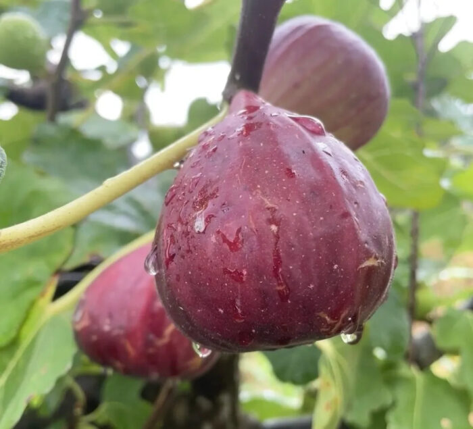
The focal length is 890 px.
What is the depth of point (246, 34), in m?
0.198
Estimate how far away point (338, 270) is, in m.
0.180
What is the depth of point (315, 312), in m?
0.181
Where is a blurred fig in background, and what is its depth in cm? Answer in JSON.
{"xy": [133, 323], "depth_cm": 25.8}
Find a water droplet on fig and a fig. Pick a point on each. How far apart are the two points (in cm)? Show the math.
Water droplet on fig: at (309, 124), depth ≈ 19.4 cm
Fig: at (271, 234), depth ≈ 17.8 cm
Offset across the image ≈ 2.5 cm
Depth offset = 19.4 - 17.8 = 1.6 cm
Total distance = √(offset across the image² + depth offset²) = √(2.5² + 1.6²) = 3.0 cm
